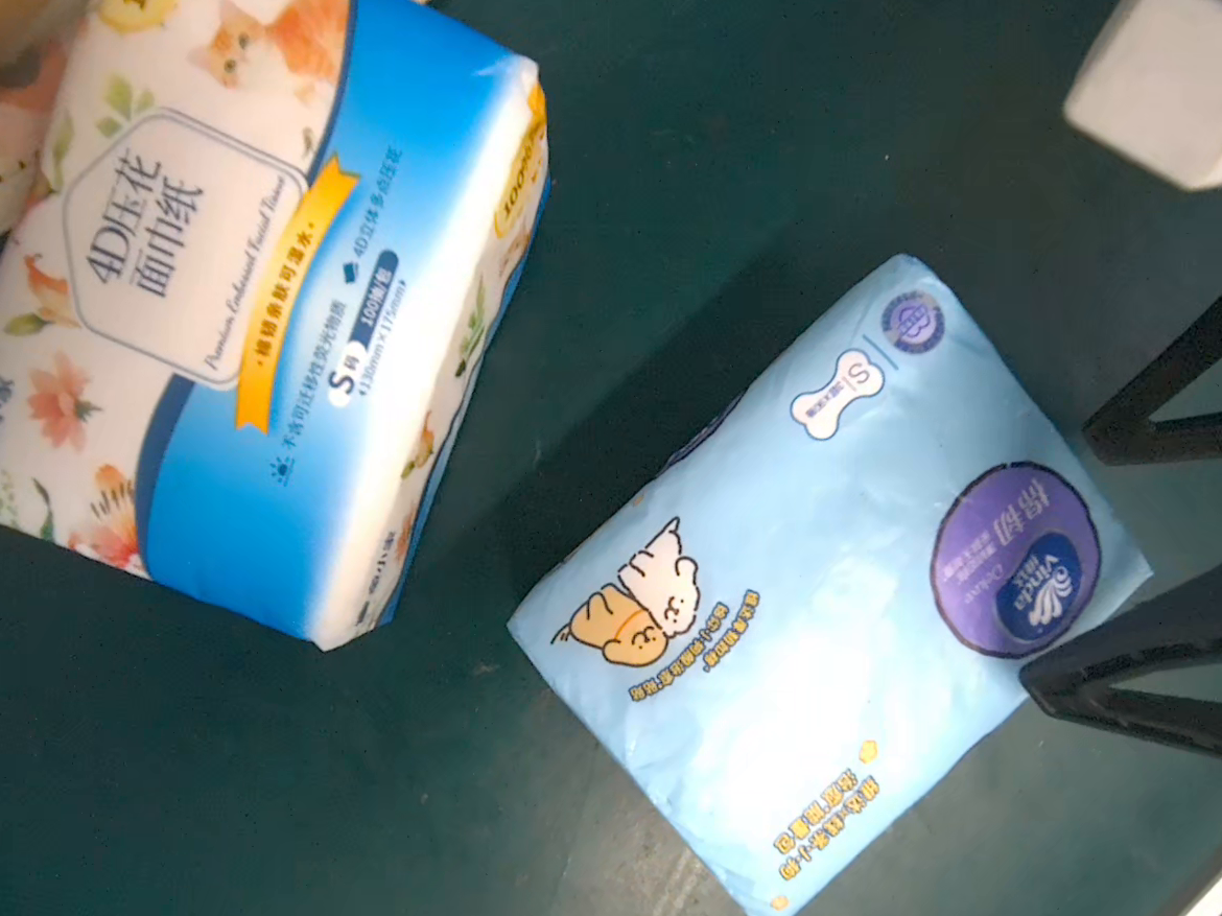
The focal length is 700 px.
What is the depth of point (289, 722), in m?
0.22
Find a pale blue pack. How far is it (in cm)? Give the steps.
Position in the image: (798, 592)
Edge pixels: (634, 781), (1035, 402)
Apparent span = √((1035 - 634)² + (781 - 402)²) = 552 px
Real span ≈ 13.0 cm
Distance from the camera = focal length · real span / apparent span = 700 · 13.0 / 552 = 16.5 cm
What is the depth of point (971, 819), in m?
0.24
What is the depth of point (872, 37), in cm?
22.2
